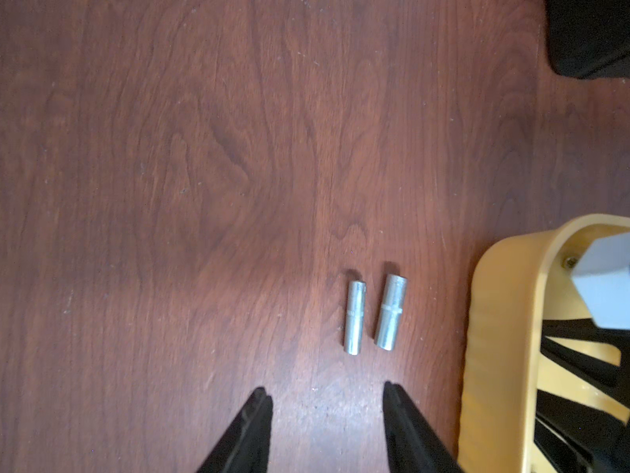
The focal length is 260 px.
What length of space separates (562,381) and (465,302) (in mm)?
116

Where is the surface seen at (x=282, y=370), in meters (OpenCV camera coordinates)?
(-0.021, 0.084, 0.179)

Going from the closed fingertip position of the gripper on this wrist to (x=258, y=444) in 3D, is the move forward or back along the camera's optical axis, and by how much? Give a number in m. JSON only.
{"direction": "back", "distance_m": 0.019}

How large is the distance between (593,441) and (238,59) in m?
0.307

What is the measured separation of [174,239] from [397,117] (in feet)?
0.575

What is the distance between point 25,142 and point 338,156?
183 millimetres

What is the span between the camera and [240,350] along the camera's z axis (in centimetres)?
17.5

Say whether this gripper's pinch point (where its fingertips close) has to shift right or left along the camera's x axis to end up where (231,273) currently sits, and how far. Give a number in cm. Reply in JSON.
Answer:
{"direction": "left", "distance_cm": 6.0}

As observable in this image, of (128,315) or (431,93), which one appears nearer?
(128,315)

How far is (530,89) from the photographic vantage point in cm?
22.0

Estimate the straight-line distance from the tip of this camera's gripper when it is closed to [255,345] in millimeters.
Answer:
95

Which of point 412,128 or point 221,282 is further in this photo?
point 412,128

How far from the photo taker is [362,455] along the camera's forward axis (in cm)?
18.6

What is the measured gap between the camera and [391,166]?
7.71 inches

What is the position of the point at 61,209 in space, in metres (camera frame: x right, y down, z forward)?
(-0.145, -0.015, 0.162)

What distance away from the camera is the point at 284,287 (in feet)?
0.592

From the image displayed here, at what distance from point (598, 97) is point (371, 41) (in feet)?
0.747

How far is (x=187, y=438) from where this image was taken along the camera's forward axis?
0.169 m

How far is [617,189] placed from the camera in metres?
0.234

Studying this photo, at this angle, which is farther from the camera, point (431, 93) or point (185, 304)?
point (431, 93)

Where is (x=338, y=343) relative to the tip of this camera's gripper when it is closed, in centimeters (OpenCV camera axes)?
(1.0, 1.9, 9.1)

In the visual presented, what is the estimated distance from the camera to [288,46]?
0.185m

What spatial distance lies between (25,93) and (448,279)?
291mm

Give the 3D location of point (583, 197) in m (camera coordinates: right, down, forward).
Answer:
(0.247, -0.033, 0.227)

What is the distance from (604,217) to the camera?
144 mm
